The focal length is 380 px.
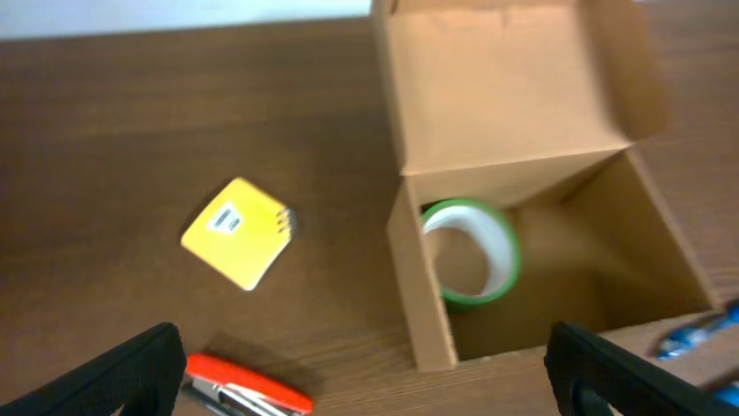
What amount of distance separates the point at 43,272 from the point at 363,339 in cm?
28.7

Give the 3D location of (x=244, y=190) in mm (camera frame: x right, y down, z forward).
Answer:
(-119, -18, 355)

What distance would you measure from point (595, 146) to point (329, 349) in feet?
0.898

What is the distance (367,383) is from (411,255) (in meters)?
0.116

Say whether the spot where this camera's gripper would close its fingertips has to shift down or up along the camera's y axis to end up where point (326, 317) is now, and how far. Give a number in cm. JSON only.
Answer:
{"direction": "down", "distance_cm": 6.1}

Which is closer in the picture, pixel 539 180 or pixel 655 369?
pixel 655 369

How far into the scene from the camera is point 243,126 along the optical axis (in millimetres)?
403

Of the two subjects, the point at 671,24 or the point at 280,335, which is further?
the point at 671,24

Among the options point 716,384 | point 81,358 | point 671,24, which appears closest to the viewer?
point 81,358

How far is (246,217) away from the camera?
0.343m

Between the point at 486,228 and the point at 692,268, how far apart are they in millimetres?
145

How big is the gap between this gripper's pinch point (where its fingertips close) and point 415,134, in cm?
21.0

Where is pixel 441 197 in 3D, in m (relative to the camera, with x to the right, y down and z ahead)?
(0.061, -0.010, 0.321)

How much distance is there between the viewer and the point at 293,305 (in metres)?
0.329

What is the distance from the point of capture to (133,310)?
0.318m

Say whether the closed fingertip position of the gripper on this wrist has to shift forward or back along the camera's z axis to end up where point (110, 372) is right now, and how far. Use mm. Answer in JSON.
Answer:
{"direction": "back", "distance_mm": 26}

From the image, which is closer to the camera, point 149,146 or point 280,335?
point 280,335

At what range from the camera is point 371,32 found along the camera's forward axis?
1.555ft

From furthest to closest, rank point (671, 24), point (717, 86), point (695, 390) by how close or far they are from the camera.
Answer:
point (671, 24), point (717, 86), point (695, 390)

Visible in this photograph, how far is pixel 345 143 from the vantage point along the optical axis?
15.86 inches

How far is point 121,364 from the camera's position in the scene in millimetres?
72

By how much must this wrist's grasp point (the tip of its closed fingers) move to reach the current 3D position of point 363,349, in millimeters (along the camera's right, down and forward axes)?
(-5, 86, 223)

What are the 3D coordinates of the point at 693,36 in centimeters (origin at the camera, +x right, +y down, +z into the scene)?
(44.9, -23.9, 51.5)

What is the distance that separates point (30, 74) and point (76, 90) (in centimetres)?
5.8

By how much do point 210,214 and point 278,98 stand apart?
157 millimetres

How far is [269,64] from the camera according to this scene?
0.442 meters

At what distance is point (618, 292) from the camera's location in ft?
1.100
